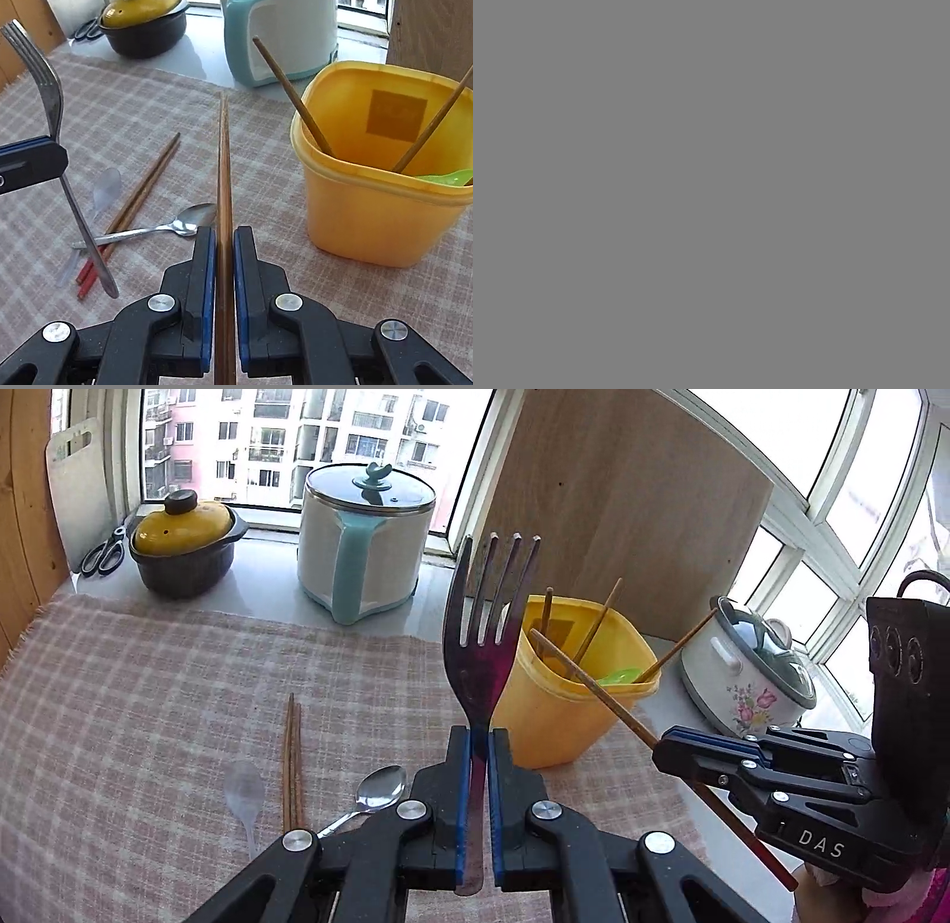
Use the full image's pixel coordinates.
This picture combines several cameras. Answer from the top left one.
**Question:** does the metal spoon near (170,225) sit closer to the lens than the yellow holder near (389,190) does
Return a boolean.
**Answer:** false

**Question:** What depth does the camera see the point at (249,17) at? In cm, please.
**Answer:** around 35.9 cm

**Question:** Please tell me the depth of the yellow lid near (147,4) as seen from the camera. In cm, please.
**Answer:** around 49.1 cm

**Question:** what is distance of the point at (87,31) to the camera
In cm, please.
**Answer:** around 65.8 cm

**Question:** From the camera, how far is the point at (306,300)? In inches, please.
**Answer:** around 3.3 in

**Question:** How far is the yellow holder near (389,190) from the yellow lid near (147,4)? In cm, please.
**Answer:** around 49.7 cm

